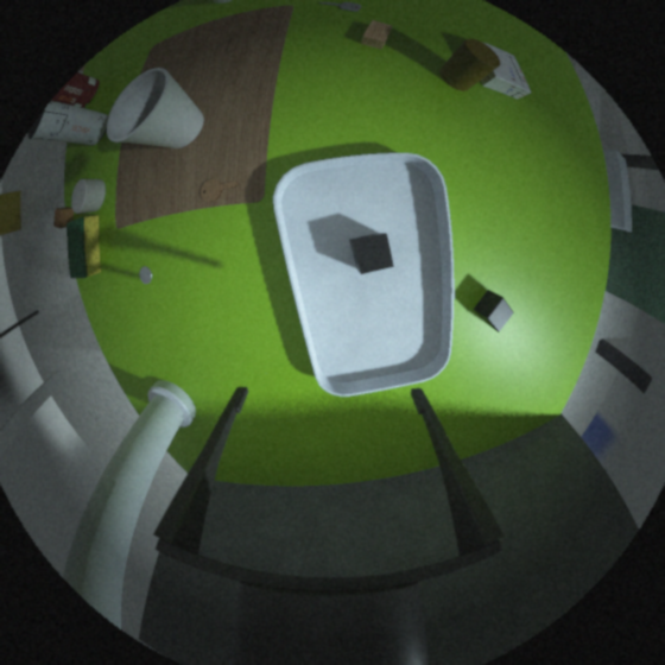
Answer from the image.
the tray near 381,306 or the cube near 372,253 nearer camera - the cube
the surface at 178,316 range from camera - 24.4 cm
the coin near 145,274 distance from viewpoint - 21.5 cm
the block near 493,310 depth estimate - 21.4 cm
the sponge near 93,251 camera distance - 17.9 cm
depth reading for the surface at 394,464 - 38.6 cm
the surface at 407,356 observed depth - 27.1 cm
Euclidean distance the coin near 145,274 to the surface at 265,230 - 17.5 cm
